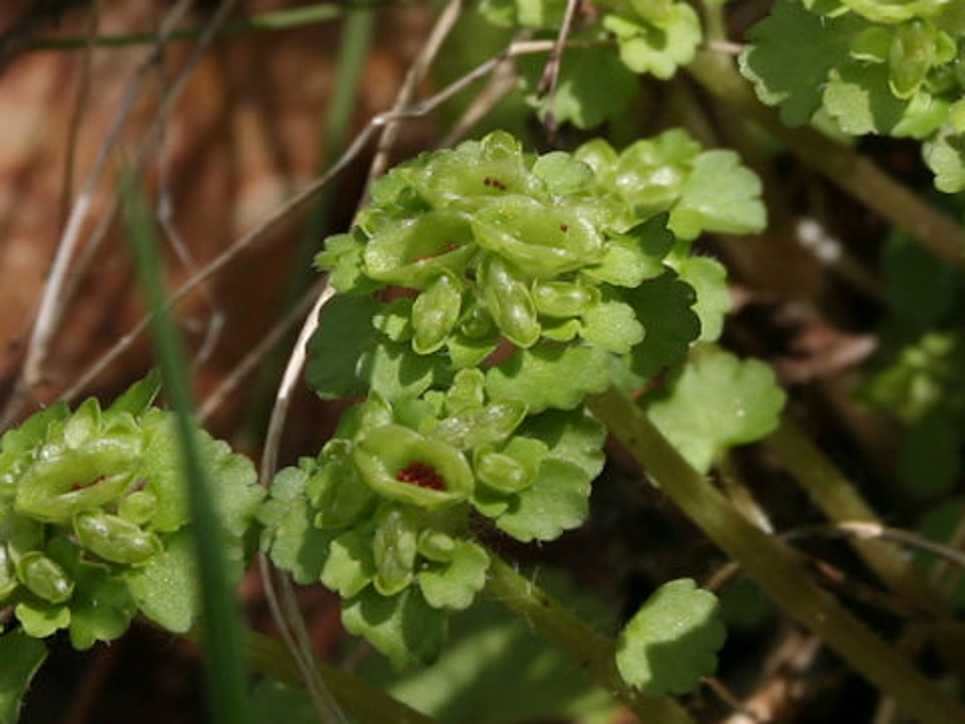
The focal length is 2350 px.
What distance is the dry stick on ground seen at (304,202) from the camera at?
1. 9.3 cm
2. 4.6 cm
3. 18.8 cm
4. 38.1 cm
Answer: 3
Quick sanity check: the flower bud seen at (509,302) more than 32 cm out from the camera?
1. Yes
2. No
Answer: 2
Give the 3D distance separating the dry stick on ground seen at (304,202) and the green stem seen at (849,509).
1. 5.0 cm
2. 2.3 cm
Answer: 1
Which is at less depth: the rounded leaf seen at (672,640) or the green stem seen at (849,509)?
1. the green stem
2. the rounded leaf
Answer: 2
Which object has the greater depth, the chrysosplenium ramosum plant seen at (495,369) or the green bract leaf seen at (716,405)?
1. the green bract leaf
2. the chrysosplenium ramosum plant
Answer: 1
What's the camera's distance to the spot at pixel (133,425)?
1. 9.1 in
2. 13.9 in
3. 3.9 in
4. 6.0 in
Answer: 4
